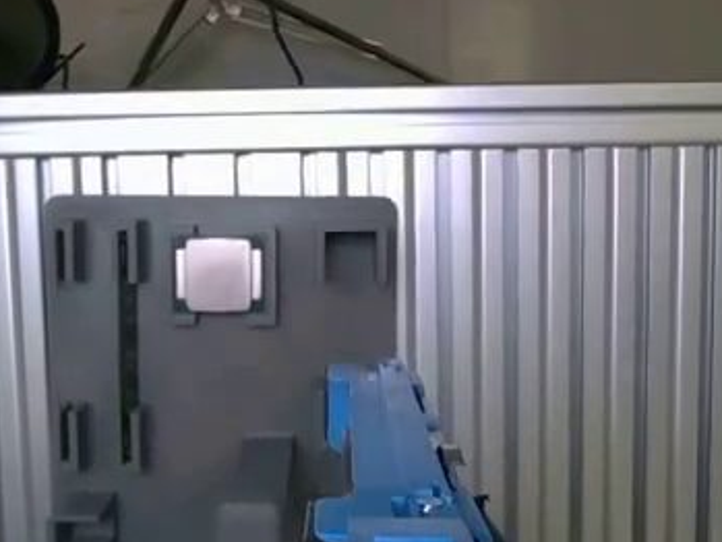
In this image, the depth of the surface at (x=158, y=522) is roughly 48.3cm.
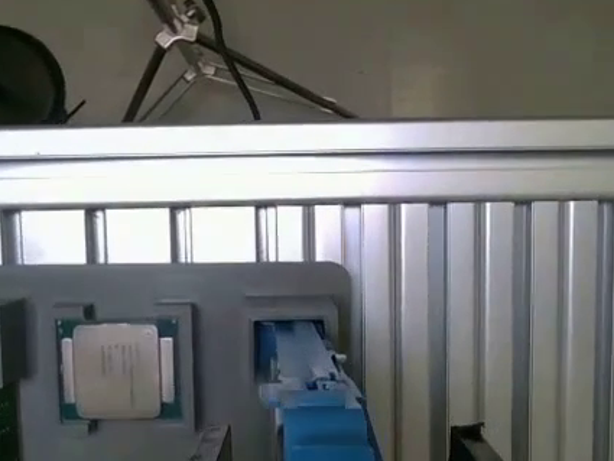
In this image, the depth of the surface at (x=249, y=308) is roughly 25.4cm.
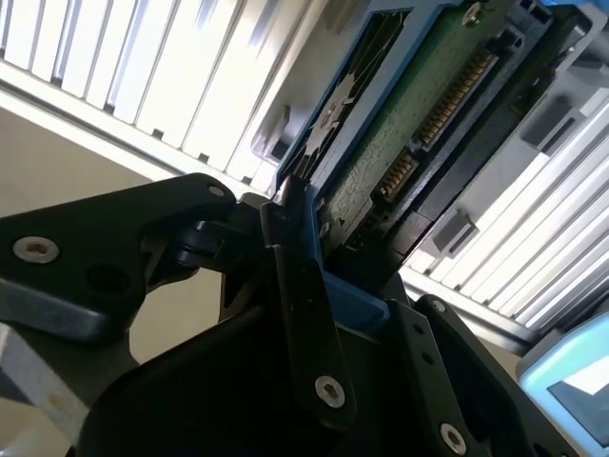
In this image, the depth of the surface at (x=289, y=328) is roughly 7.4cm.
